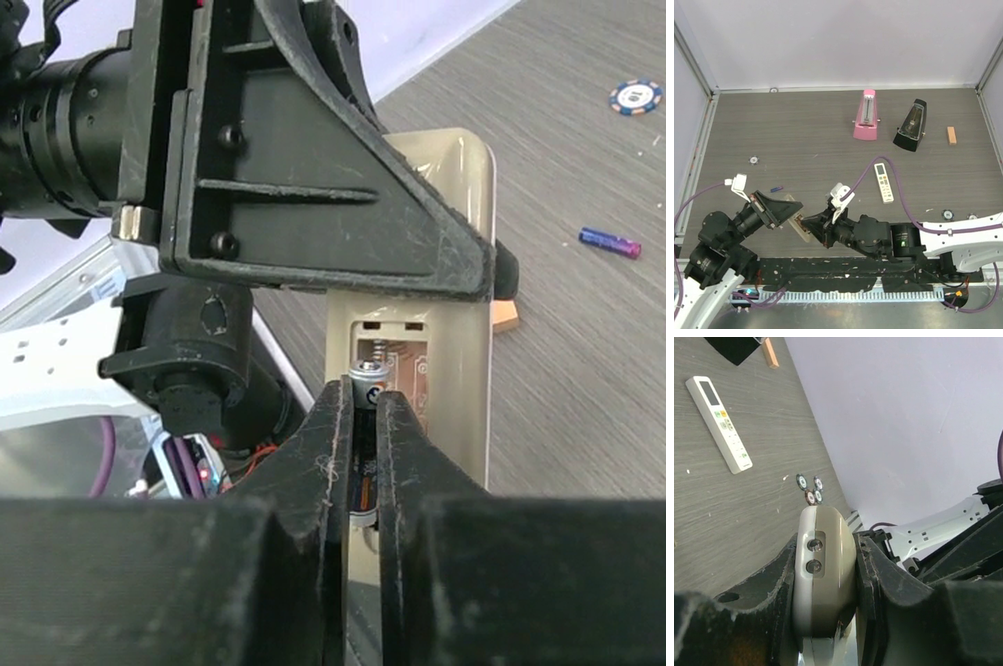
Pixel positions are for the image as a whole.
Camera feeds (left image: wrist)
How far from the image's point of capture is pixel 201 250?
0.17 metres

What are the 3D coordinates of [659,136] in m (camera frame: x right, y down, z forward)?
(0.258, -0.155, 0.452)

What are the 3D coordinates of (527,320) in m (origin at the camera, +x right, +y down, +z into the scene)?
(0.138, -0.009, 0.415)

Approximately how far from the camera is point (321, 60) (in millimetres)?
204

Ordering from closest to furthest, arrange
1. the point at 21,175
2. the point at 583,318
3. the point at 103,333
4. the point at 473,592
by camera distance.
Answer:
the point at 473,592 → the point at 21,175 → the point at 103,333 → the point at 583,318

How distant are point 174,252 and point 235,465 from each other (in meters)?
0.29

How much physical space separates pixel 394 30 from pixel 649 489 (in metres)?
0.52

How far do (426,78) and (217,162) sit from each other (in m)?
0.50

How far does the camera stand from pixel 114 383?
1.116 feet

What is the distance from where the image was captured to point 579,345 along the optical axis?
15.35 inches

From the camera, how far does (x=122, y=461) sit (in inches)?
19.19

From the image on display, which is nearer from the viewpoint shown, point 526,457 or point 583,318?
point 526,457

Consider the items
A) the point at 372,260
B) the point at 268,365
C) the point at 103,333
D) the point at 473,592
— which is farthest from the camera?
the point at 268,365

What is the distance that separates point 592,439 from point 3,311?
58.2 centimetres

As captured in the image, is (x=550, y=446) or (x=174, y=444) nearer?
(x=550, y=446)

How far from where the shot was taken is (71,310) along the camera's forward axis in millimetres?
611

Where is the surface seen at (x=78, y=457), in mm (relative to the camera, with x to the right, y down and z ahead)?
(-209, 103, 510)

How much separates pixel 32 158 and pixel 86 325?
0.17 meters

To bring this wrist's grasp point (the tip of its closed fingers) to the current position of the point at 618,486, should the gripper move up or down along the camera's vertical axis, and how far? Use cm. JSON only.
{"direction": "down", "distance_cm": 7.2}

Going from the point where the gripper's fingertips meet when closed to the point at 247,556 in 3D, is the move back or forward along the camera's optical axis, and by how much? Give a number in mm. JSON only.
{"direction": "back", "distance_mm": 113}

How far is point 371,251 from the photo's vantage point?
156mm

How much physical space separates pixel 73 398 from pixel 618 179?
411mm

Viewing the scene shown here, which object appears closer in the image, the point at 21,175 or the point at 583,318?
the point at 21,175

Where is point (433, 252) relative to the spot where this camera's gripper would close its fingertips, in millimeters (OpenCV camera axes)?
(17, -37, 0)

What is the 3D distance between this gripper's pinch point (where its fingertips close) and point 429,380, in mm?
22

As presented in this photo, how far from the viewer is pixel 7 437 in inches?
21.81

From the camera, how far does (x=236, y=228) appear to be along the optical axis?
17.2 centimetres
